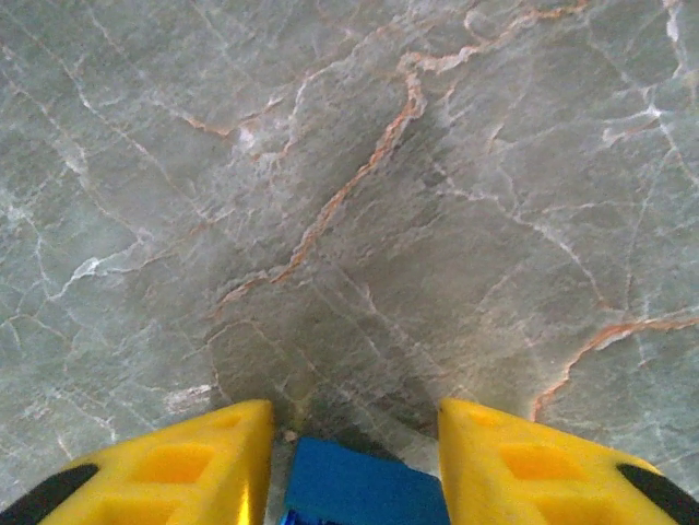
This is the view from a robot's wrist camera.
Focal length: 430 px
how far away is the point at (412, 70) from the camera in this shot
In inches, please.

3.1 inches

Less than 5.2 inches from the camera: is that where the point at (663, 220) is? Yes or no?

yes

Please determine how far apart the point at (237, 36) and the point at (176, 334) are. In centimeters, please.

6.1 centimeters

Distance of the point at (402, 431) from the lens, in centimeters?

9.4 centimeters

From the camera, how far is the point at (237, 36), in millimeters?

79 millimeters

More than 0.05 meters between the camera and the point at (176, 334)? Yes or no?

yes

